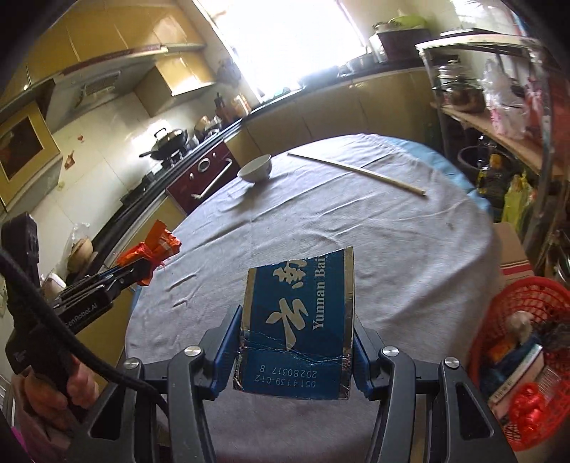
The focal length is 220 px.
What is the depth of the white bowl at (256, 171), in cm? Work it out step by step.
Actual size ≈ 10.0 cm
Edge pixels: (239, 177), (271, 164)
Size in the image = √((271 − 239)² + (177 − 164)²) = 35 px
Distance from the camera = focal length × actual size / size in the image = 220 × 10.0 / 35 = 62.9 cm
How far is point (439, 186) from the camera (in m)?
0.281
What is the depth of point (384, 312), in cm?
21.4
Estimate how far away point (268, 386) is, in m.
0.088
